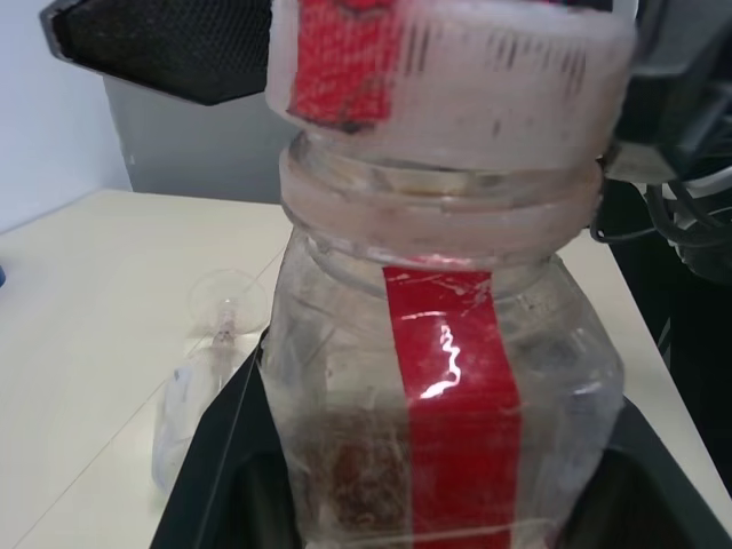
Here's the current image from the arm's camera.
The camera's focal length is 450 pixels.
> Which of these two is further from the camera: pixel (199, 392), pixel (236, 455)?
Between pixel (199, 392) and pixel (236, 455), the more distant from the lens is pixel (199, 392).
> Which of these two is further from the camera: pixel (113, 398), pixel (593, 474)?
Between pixel (113, 398) and pixel (593, 474), the more distant from the lens is pixel (113, 398).
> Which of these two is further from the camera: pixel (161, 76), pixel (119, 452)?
Between pixel (161, 76) and pixel (119, 452), the more distant from the lens is pixel (119, 452).
